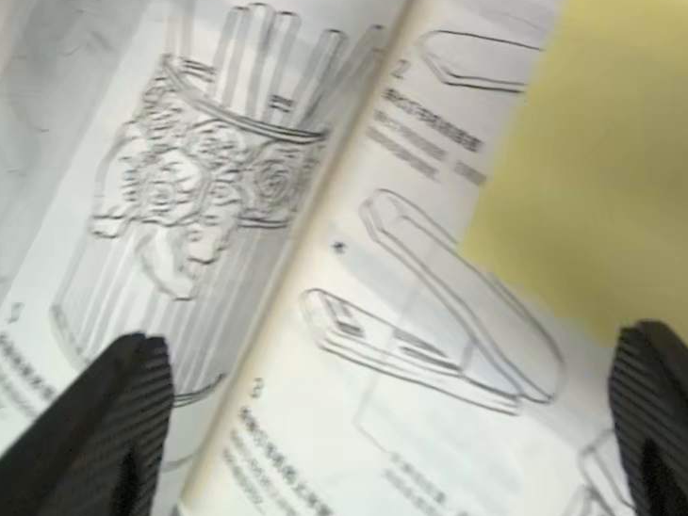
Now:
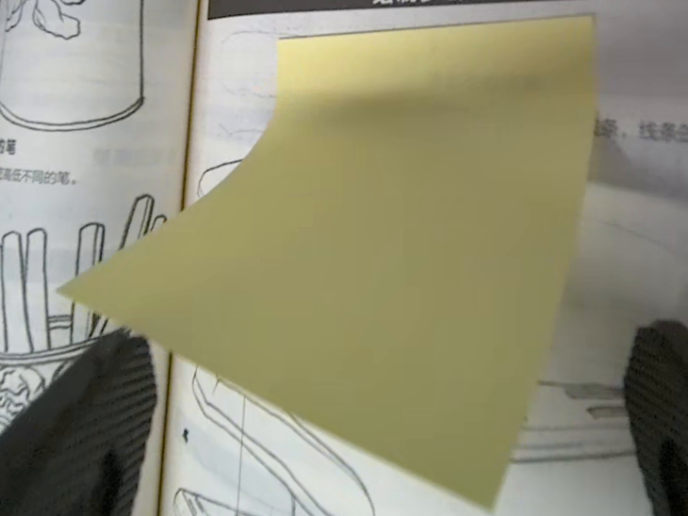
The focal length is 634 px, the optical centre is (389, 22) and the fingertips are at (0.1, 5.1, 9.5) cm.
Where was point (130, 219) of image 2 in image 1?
[361, 41]
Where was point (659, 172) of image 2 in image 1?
out of view
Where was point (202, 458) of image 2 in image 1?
[359, 273]
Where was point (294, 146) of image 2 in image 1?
[586, 63]
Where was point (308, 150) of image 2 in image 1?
[609, 68]
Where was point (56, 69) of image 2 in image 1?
out of view
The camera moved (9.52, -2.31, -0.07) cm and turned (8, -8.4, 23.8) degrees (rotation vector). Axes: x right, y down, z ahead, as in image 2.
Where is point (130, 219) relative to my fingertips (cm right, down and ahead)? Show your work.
Same point in image 1: (361, 41)
Lens distortion: small
With the camera's turn undone = (361, 41) rotated by (-8, 8.4, -23.8) degrees = (481, 119)
Parallax in x = 481 - 130 = 351 px
Pixels from centre = 481 - 389 = 92 px
Depth = (focal length * move right - pixels from centre * move ahead) / parallax = (634 * 9.52 - 92 * (-0.07)) / 351 = (6035.68 - (-6.44)) / 351 = 6042.12 / 351 = 17.2 cm
Right of the camera ~ -7.0 cm
Down from the camera ~ 5.0 cm
From the fingertips = (right, down, depth) - fingertips = (-7.0, 5.0, 17.2) - (0.1, 5.1, 9.5) = (-7.1, -0.1, 7.7) cm
Would closing now pinch that exact spot? no
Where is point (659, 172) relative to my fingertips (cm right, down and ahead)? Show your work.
Same point in image 1: out of view, so can't triangulate
Depth by eye ~ 10.3 cm
Right of the camera = (x - centre x) * depth / focal length = (659 - 389) * 10.3 / 634 = 4.4 cm
Down from the camera = (y - centre y) * depth / focal length = (172 - 22) * 10.3 / 634 = 2.4 cm
From the fingertips = (right, down, depth) - fingertips = (4.4, 2.4, 10.3) - (0.1, 5.1, 9.5) = (4.3, -2.7, 0.8) cm
Would closing now pinch that exact spot? no
